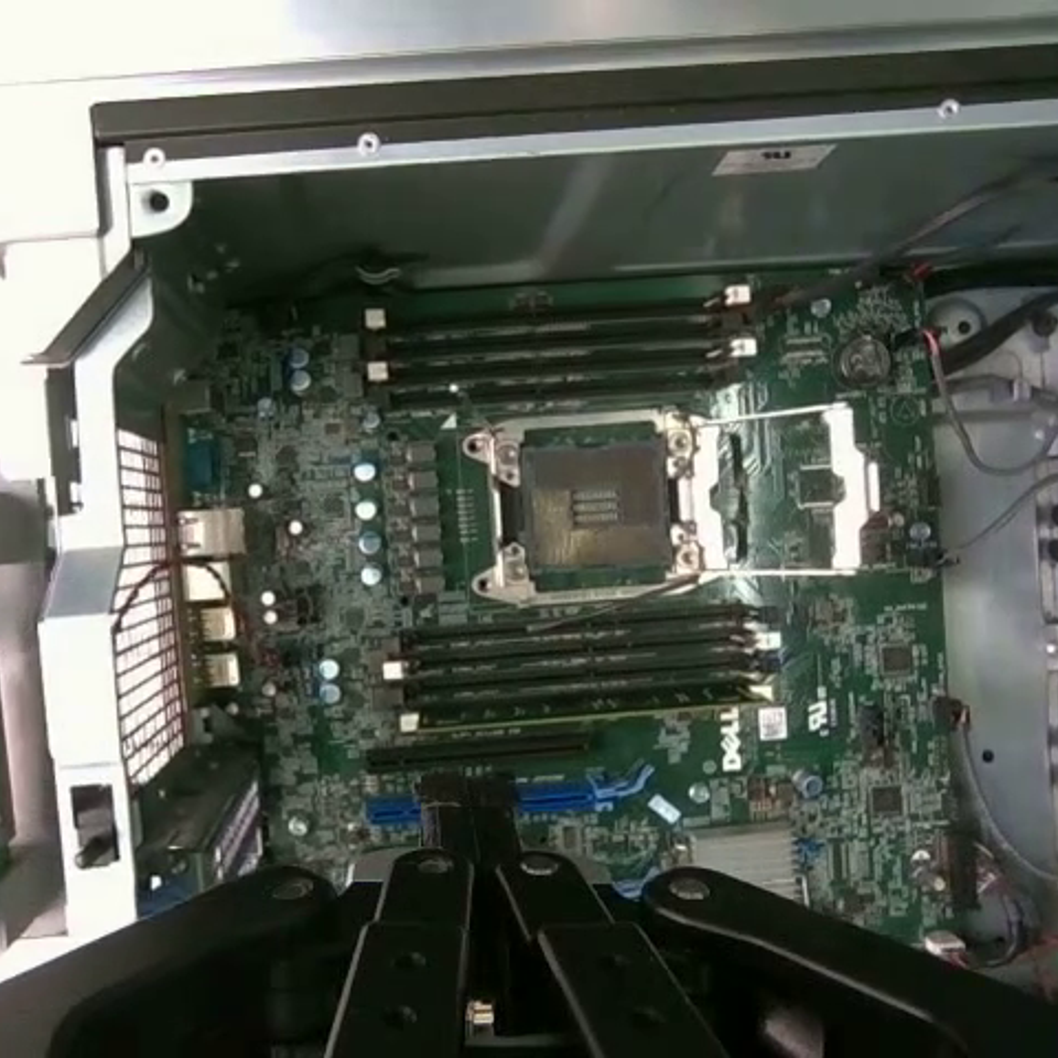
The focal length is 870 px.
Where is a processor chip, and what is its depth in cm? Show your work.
Location: (594, 501)
Edge pixels: (526, 509), (667, 502)
Span in the image = sqrt((667 - 526)^2 + (509 - 502)^2) = 141 px
Actual span: about 5.7 cm
Depth = focal length * actual span / span in the image = 870 * 5.7 / 141 = 35.2 cm
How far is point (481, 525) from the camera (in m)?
0.35
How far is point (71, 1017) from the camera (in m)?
0.08
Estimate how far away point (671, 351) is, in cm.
34.9
